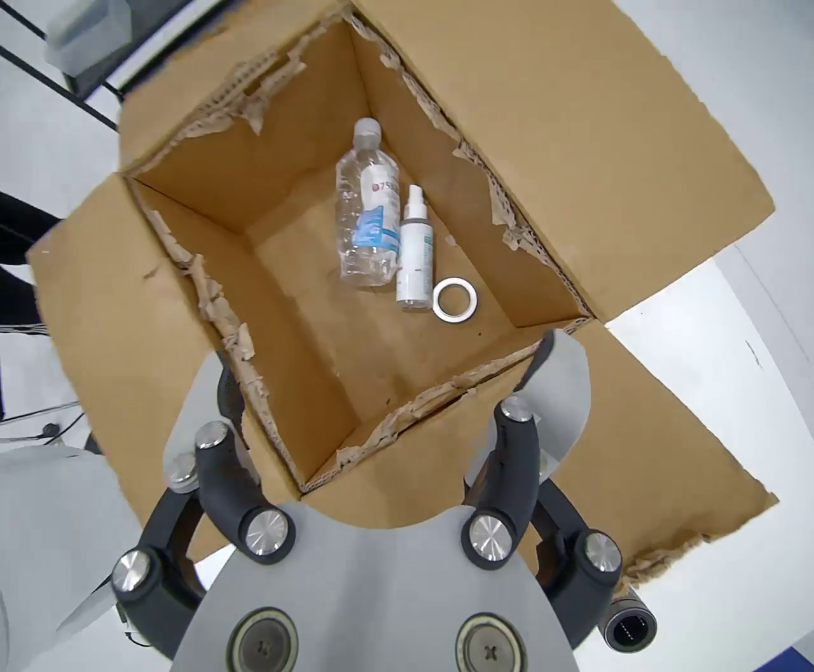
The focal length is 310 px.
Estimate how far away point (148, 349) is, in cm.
22.6
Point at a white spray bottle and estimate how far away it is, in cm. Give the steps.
Position in the image: (414, 254)
Edges: (413, 309), (417, 186)
Span in pixels = √((417 − 413)² + (309 − 186)²) = 123 px
Real span ≈ 14.0 cm
Distance from the camera = focal length × real span / span in pixels = 310 × 14.0 / 123 = 35.3 cm
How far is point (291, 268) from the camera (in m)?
0.386
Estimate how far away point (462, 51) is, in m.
0.197
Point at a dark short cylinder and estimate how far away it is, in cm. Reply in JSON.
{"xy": [625, 623], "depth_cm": 26.5}
